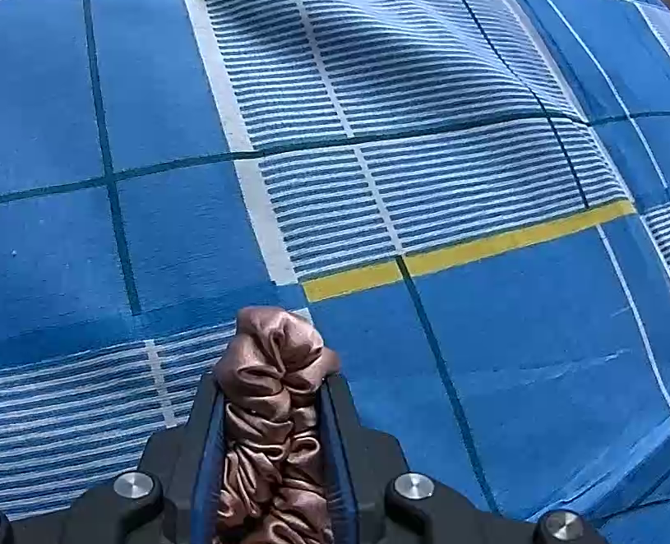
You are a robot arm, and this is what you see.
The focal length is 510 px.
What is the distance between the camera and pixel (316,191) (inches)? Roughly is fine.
approximately 6 inches
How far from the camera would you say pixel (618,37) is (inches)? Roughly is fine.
approximately 11 inches
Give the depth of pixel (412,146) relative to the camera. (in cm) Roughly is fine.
approximately 17 centimeters
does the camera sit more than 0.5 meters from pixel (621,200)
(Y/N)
N
